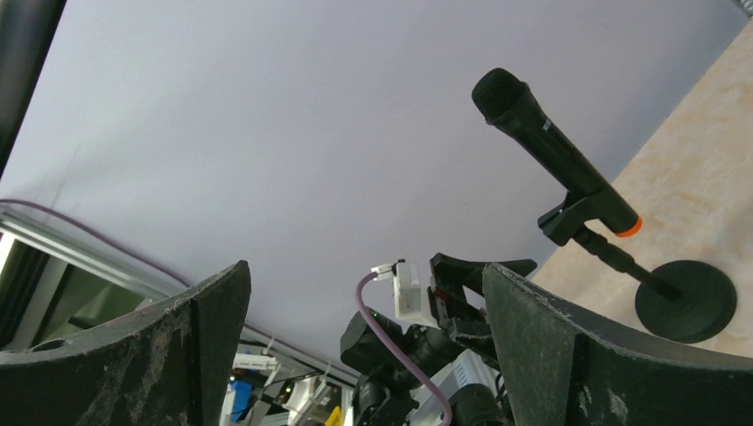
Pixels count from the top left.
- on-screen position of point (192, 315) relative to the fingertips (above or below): below
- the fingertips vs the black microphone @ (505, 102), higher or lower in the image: lower
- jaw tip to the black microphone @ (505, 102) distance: 10.6 inches
